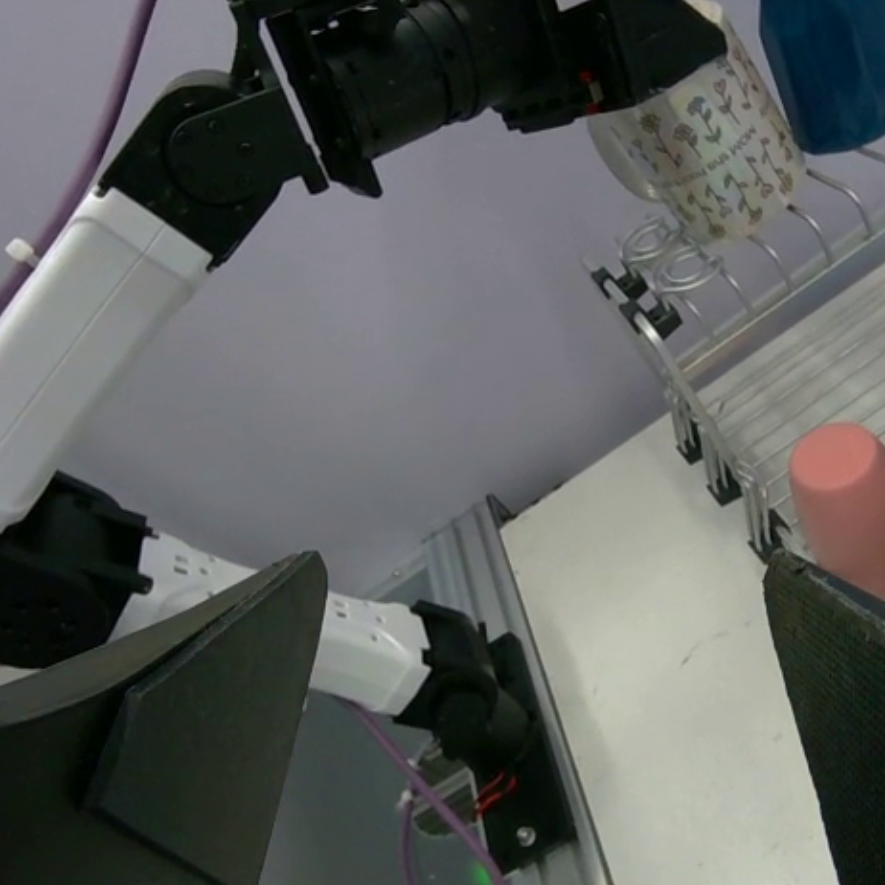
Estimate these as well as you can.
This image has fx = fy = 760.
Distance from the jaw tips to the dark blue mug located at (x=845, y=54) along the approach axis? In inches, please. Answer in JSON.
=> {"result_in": 14.6}
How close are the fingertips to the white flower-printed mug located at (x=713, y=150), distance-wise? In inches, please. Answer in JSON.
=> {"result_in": 13.6}
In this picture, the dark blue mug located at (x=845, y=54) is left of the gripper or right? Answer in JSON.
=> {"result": "right"}
